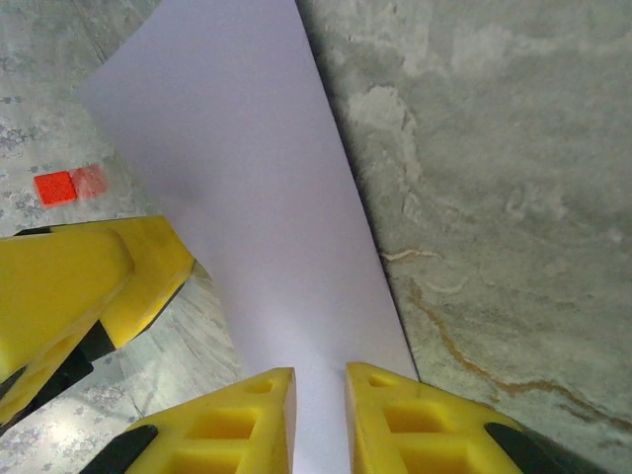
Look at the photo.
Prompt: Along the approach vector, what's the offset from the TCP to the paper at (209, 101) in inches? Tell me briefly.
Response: Approximately 1.5 in.

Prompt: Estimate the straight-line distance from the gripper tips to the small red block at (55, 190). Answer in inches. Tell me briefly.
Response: 15.9 in from the fingertips.

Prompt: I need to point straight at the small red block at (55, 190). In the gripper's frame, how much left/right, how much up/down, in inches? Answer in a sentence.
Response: It's 10.4 in to the left and 2.0 in down in the gripper's frame.

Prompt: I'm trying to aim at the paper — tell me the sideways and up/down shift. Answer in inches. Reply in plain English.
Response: Needs 1.2 in to the left and 2.4 in up to point at the paper.

